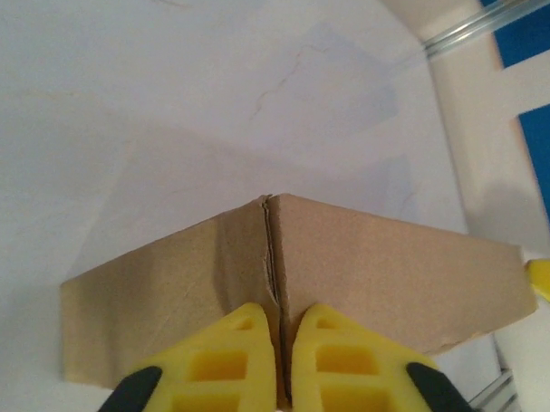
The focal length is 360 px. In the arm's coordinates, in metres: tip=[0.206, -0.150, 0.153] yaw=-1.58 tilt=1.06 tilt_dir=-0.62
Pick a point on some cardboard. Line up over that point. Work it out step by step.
Cardboard: at (433, 289)
Going straight down, the gripper lands at: (92, 325)
Error right in the image ~ 0.084 m
Error up in the image ~ 0.014 m
Image right, in the arm's axes = (cos(yaw), sin(yaw)) = (cos(-1.58), sin(-1.58)) = (-0.009, -1.000)
Image up, in the arm's axes = (-sin(yaw), cos(yaw)) = (1.000, -0.009)
Move = error right * image right + error up * image up = 0.084 * (-0.009, -1.000) + 0.014 * (1.000, -0.009) = (0.013, -0.084) m
Target = tip + move = (0.206, -0.150) + (0.013, -0.084) = (0.219, -0.234) m
Distance to move = sqrt(0.013**2 + (-0.084)**2) = 0.085 m
Already lined up (within 0.02 m)? 0.085 >= 0.02, so no
